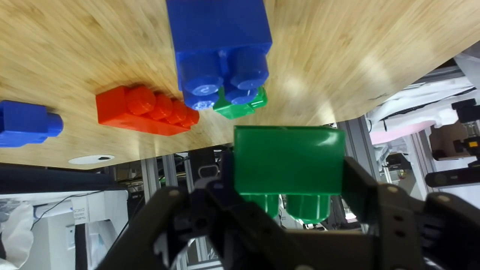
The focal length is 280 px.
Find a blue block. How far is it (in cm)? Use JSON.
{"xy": [222, 28], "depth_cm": 17.5}
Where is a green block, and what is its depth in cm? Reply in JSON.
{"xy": [287, 159], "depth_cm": 15.0}
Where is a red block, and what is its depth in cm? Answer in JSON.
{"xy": [144, 114], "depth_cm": 30.1}
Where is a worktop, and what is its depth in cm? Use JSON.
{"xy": [319, 75], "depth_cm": 35.7}
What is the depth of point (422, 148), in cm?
133.3
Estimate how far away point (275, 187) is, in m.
0.150
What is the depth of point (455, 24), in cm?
28.1
